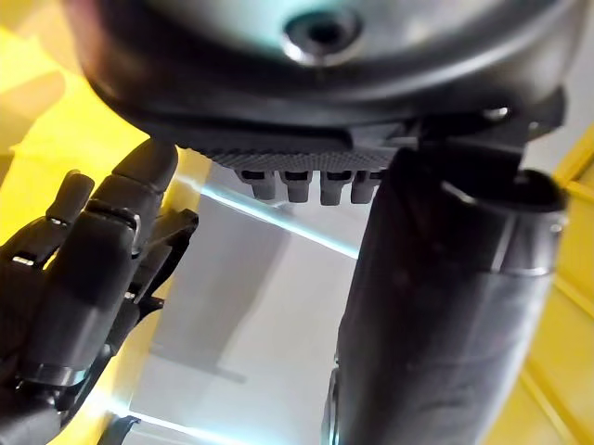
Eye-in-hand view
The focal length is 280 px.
distance from camera to the spot at pixel (205, 137):
5.6 centimeters
the spot at pixel (330, 129) distance from the spot at pixel (205, 137):
2.5 centimeters
est. distance the spot at pixel (169, 113) to the spot at pixel (460, 151):
5.2 centimeters
the spot at pixel (359, 261) depth from viewpoint:
6.5 centimeters
the spot at pixel (351, 329) to the spot at pixel (354, 102) dist:
4.9 centimeters
the spot at pixel (460, 151) distance to camera:
4.7 centimeters
closer to viewer the spot at pixel (354, 102) vs the spot at pixel (351, 329):
the spot at pixel (354, 102)
